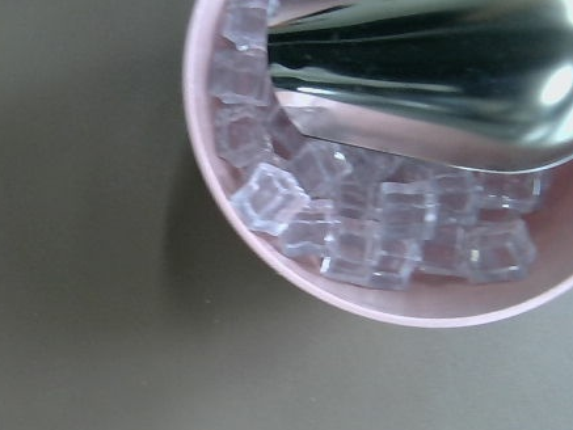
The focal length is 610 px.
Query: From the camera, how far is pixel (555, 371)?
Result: Depth: 34.2 centimeters.
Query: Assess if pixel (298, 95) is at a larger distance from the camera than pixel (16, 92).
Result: No
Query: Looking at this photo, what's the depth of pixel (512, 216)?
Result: About 28.4 centimeters.
